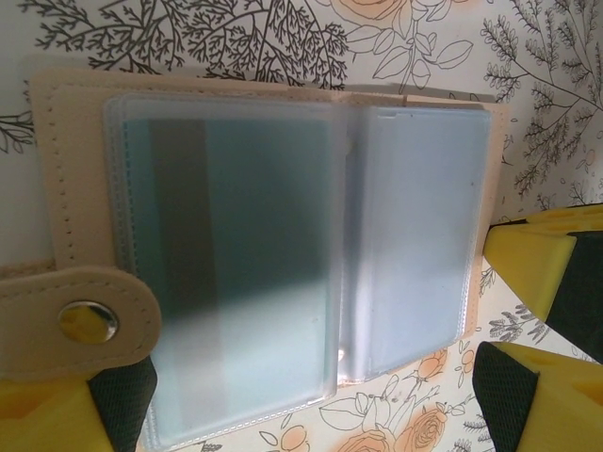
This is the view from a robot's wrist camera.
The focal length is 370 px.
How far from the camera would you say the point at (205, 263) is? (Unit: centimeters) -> 9.5cm
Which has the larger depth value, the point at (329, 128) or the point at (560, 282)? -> the point at (560, 282)
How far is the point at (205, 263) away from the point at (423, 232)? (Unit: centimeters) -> 7.9cm
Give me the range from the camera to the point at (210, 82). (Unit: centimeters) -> 9.4cm
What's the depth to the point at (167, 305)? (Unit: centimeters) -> 9.3cm
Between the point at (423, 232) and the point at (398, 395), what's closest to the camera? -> the point at (423, 232)
